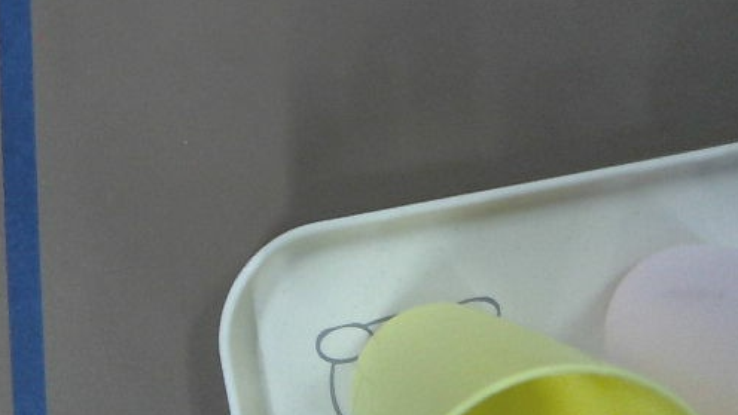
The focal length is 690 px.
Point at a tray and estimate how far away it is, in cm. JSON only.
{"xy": [540, 252], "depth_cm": 22.4}
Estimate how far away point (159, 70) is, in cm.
21.4
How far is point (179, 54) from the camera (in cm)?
21.4
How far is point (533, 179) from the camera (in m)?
0.225
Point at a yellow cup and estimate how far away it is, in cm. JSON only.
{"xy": [460, 387], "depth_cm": 16.0}
